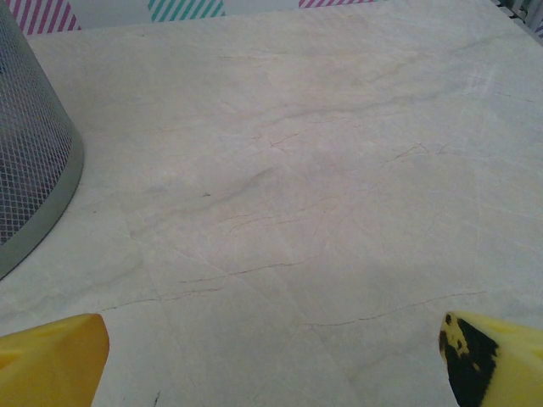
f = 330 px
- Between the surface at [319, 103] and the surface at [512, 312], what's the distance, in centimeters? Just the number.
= 18.0
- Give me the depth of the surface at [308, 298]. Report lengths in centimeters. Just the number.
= 16.1
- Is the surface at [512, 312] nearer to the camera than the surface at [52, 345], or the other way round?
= surface at [52, 345]
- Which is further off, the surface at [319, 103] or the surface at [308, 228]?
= surface at [319, 103]
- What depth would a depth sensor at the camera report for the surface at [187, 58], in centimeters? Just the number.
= 31.6
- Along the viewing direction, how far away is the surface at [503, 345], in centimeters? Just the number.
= 6.9
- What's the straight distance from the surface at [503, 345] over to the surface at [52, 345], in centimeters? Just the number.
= 9.6
